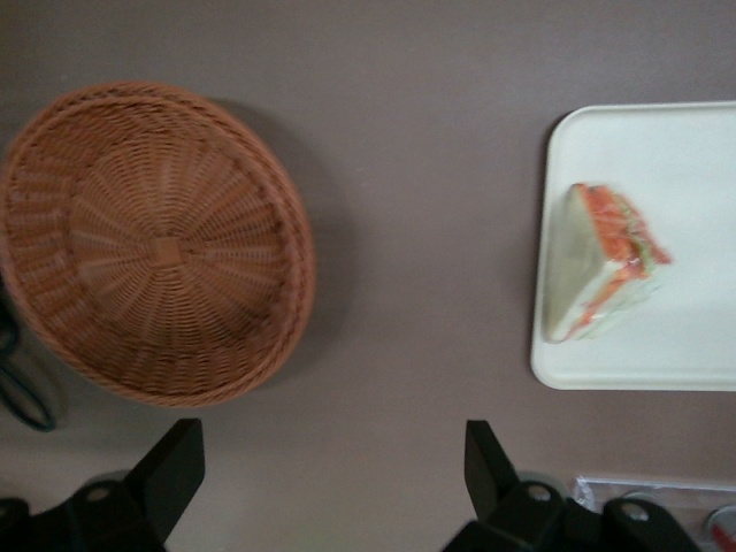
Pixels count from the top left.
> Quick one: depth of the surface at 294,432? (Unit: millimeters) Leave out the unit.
498
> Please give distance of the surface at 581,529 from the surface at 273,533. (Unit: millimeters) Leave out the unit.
538
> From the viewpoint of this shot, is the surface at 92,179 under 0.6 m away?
Yep.
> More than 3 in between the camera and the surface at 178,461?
Yep.
